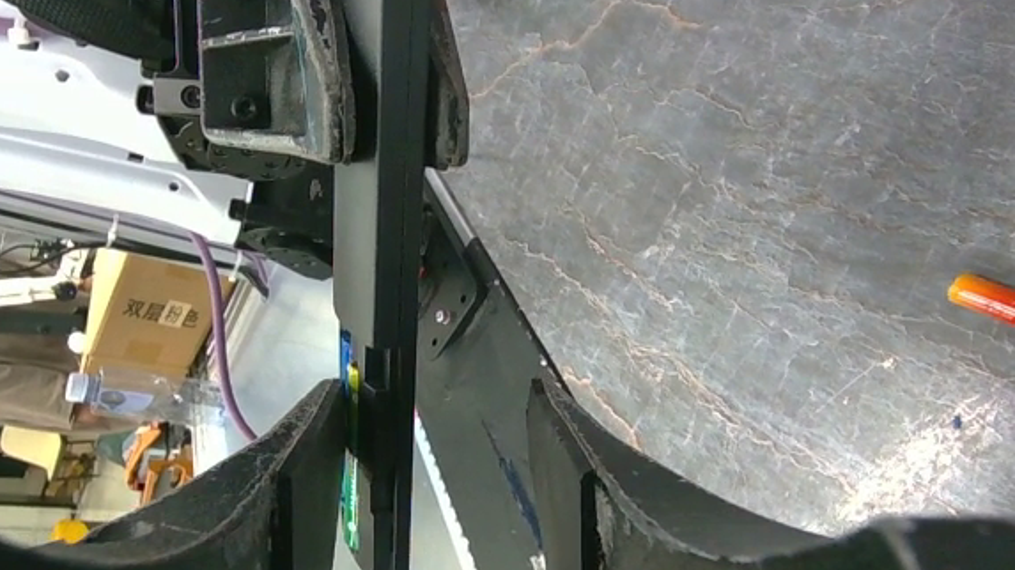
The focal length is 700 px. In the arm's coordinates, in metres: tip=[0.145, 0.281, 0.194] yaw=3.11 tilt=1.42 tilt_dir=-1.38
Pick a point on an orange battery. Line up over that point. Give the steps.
Orange battery: pixel (973, 292)
Going straight down, the gripper lands at: (855, 474)
Error right in the picture ≈ 0.055 m
Error up in the picture ≈ 0.048 m
Picture right, in the arm's axes = (cos(yaw), sin(yaw)) = (cos(3.11), sin(3.11)) = (-1.000, 0.032)
Picture up, in the arm's axes = (-sin(yaw), cos(yaw)) = (-0.032, -1.000)
Move = error right × picture right + error up × picture up = 0.055 × (-1.000, 0.032) + 0.048 × (-0.032, -1.000) = (-0.057, -0.046) m
Goal = tip + move = (0.145, 0.281) + (-0.057, -0.046) = (0.088, 0.235) m
Distance to move = √((-0.057)² + (-0.046)²) = 0.073 m
Lined up to begin with (within 0.02 m)? 0.073 ≥ 0.02, so no
